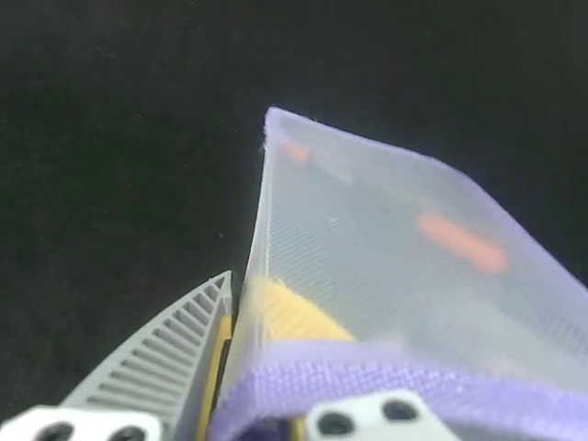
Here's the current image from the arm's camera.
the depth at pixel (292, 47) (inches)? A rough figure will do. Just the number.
10
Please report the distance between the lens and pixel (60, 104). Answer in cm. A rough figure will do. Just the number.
24
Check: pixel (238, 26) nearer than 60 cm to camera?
Yes
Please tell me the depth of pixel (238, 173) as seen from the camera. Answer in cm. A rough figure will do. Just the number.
26
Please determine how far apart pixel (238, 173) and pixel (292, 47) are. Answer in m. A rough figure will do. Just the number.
0.09
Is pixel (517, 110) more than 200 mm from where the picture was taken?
Yes
